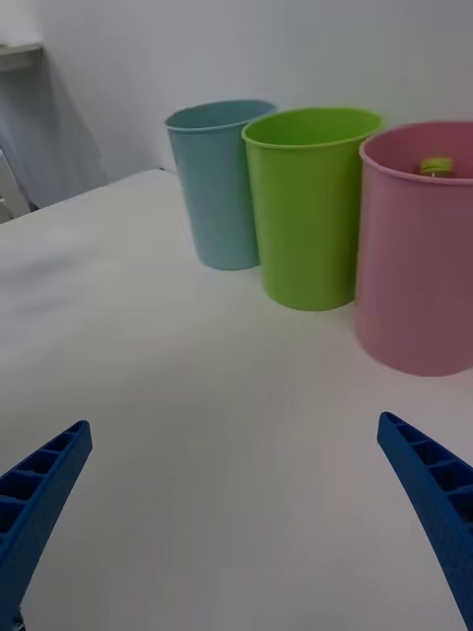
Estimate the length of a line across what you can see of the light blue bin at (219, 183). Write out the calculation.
Physical span ≈ 25.8 cm
Opposite edges: (204, 263), (222, 101)
Apparent span = sqrt((222 - 204)^2 + (263 - 101)^2) = 163 px
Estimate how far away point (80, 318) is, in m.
0.59
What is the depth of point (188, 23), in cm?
70.5
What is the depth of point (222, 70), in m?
0.70
